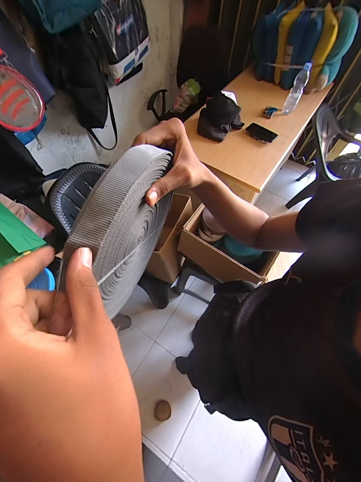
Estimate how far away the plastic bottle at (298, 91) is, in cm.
122.0
